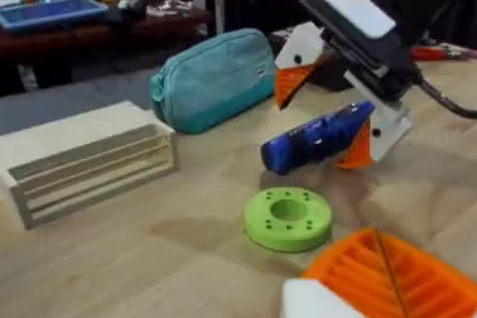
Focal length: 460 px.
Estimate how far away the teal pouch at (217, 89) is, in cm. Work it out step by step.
True span ≈ 10.5 cm
Edge pixels: (195, 45), (231, 116)
Apparent span = sqrt((231 - 195)^2 + (116 - 45)^2) = 80 px
Distance = focal length * true span / apparent span = 460 * 10.5 / 80 = 60.4 cm
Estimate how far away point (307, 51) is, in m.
0.502
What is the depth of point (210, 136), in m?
0.627
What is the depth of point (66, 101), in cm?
141.4
